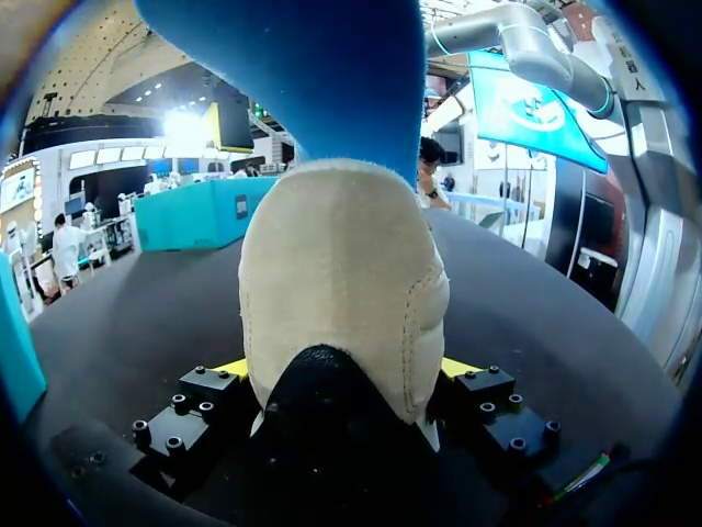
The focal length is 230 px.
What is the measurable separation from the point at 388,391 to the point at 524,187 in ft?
12.924

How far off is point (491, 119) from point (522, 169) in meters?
2.554

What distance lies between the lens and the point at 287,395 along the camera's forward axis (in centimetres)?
6.0

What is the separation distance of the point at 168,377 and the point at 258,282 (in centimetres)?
13.5

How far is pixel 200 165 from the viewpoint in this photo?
5.160 meters

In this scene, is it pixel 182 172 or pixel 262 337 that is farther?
pixel 182 172

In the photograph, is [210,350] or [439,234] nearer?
[210,350]

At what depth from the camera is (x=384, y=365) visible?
0.227 feet

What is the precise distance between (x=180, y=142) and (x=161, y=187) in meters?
1.362

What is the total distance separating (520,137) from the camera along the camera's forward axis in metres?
0.922

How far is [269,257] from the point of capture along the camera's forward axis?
0.071 meters

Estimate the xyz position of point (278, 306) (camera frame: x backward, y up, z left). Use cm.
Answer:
(-7.2, -1.2, 2.3)

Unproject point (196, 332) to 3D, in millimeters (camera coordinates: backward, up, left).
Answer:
(-173, -57, 138)

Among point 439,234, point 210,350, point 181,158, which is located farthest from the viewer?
point 181,158

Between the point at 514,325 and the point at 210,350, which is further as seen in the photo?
the point at 514,325

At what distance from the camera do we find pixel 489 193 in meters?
3.724

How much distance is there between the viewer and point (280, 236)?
7.0cm

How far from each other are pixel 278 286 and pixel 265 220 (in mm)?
22

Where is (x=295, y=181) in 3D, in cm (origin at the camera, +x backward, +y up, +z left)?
(-6.9, 2.8, 1.7)

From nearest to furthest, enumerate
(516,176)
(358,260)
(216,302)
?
(358,260) < (216,302) < (516,176)

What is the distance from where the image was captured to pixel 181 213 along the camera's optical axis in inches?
15.24

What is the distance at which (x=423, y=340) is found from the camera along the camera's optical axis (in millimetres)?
73

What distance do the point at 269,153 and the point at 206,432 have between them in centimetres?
682.8
